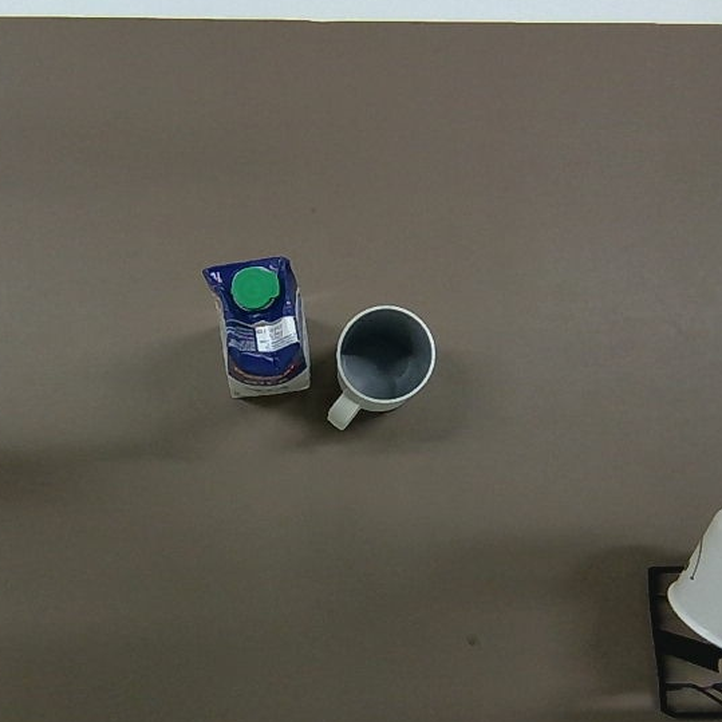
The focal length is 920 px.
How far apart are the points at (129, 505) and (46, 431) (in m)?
0.104
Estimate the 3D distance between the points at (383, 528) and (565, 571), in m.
0.171
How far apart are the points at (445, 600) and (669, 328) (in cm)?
33.3
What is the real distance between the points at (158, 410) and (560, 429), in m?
0.374
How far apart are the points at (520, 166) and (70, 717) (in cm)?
66.4
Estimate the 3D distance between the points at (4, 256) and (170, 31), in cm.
27.1
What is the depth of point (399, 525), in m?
0.845
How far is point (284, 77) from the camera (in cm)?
89.1
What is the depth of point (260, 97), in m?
0.890
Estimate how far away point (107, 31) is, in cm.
89.1
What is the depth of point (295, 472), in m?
0.846
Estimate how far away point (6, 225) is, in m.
0.879
